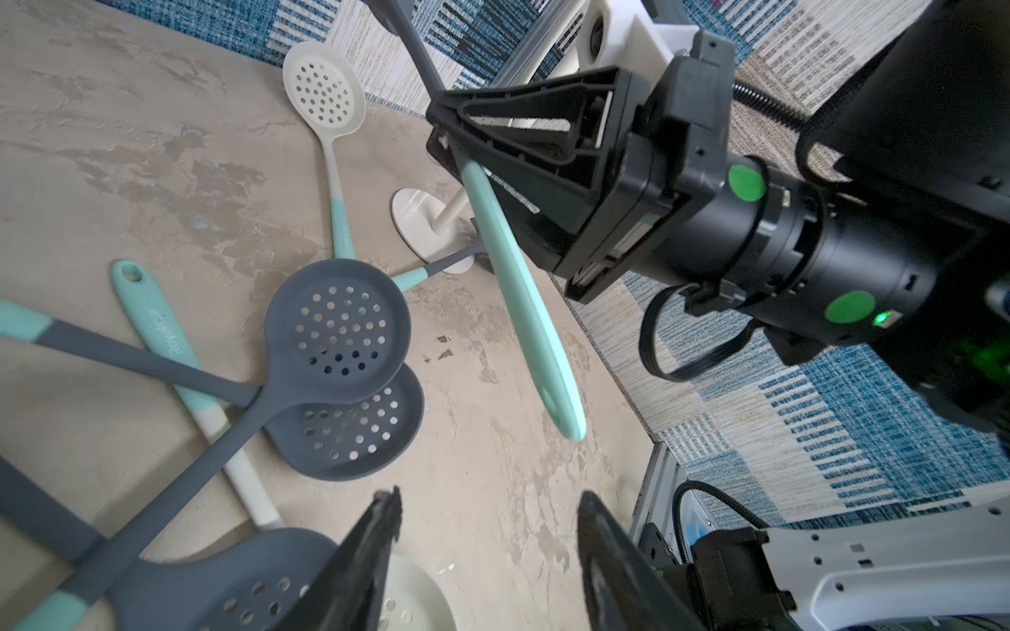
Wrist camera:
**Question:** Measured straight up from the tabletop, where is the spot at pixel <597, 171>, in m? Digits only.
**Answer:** 0.250

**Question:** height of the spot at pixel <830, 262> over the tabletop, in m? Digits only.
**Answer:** 0.292

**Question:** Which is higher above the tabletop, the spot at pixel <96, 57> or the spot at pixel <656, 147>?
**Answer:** spot at pixel <656, 147>

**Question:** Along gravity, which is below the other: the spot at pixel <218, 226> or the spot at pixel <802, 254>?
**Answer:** spot at pixel <218, 226>

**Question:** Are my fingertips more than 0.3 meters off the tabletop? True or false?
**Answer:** False.

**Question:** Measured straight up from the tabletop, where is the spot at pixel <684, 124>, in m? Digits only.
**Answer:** 0.280

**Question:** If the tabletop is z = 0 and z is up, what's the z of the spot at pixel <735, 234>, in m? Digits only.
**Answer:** 0.273

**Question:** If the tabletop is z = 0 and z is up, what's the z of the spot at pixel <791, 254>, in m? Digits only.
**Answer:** 0.283

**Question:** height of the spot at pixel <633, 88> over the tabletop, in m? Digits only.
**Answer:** 0.275

